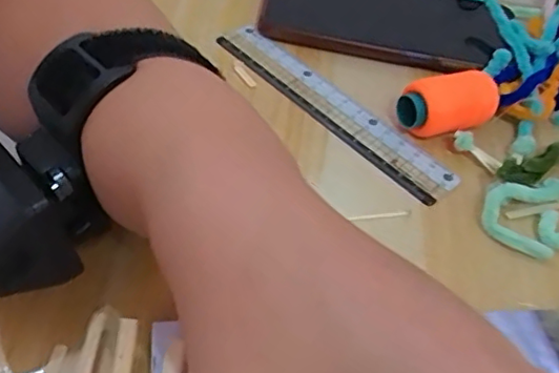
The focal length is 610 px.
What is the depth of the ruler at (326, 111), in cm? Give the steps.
Edge pixels: (232, 31), (445, 193)
True size ≈ 14.8 cm
Size in the image = √((445 − 232)² + (193 − 31)²) = 268 px
Depth = focal length × true size ÷ size in the image = 610 × 14.8 ÷ 268 = 33.7 cm
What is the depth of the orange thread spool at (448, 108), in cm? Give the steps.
Edge pixels: (396, 113), (499, 90)
True size ≈ 5.6 cm
Size in the image = √((499 − 396)² + (113 − 90)²) = 106 px
Depth = focal length × true size ÷ size in the image = 610 × 5.6 ÷ 106 = 32.2 cm
